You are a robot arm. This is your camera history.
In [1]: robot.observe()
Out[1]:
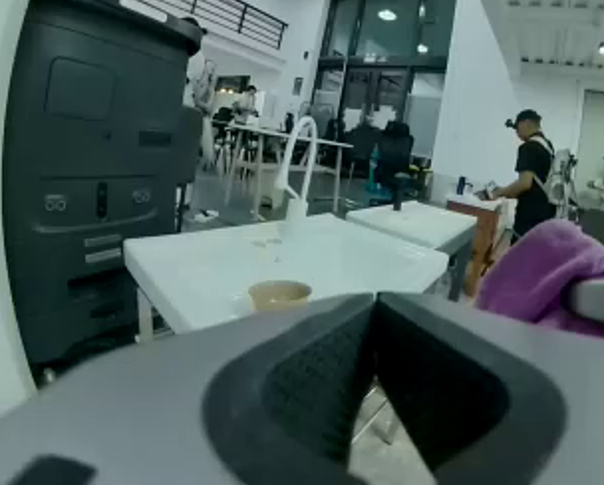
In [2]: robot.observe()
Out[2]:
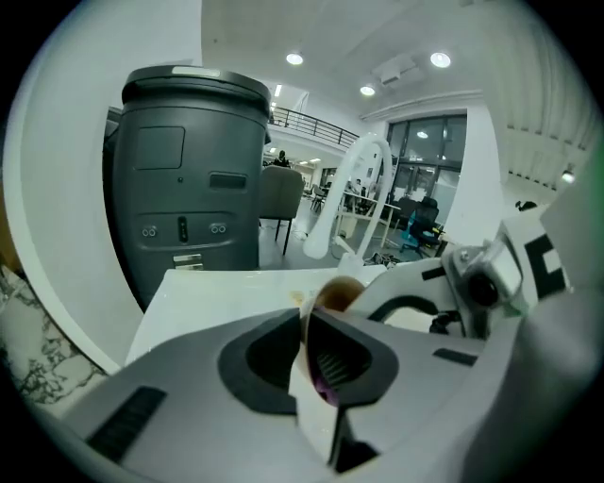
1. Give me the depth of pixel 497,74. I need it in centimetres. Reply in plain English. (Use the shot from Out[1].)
The camera is 313.0 centimetres from pixel 497,74.
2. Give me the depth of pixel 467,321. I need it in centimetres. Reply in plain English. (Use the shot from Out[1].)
Approximately 8.5 centimetres.
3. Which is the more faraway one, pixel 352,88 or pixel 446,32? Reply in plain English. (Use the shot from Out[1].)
Pixel 352,88, I'd say.
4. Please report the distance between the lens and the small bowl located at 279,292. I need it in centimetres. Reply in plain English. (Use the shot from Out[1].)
I'd say 55.6 centimetres.
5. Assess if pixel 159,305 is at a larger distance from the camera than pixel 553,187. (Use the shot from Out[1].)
No
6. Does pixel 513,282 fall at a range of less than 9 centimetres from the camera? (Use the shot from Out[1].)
No
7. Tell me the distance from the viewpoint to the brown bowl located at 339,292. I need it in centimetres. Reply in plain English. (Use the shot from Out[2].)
Roughly 12.9 centimetres from the viewpoint.
